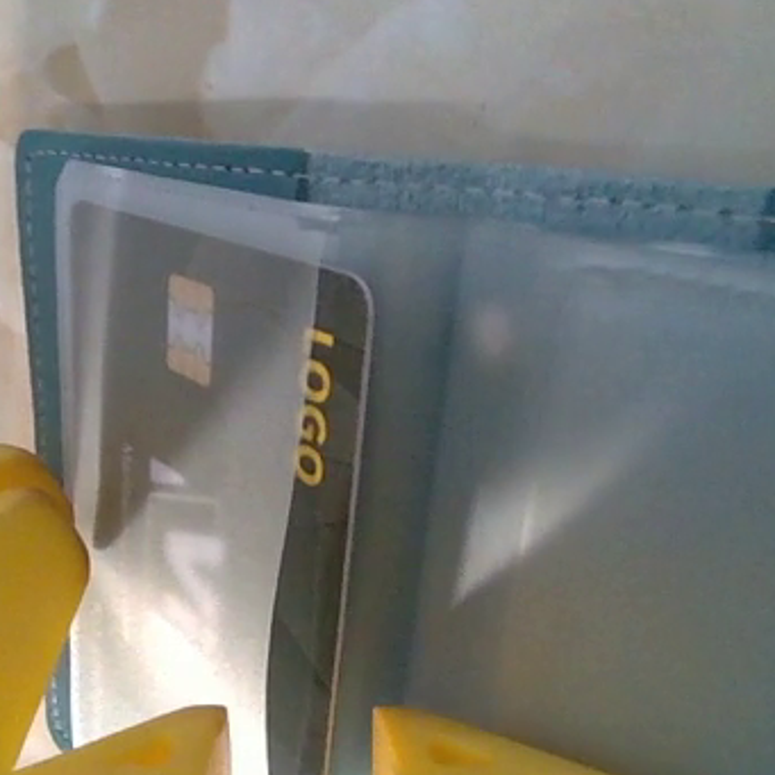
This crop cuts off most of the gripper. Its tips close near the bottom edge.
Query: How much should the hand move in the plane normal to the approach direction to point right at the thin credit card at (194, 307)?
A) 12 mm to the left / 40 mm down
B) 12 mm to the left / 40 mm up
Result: B) 12 mm to the left / 40 mm up
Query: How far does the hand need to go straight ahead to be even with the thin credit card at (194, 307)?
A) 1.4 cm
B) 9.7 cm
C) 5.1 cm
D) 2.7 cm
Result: D) 2.7 cm
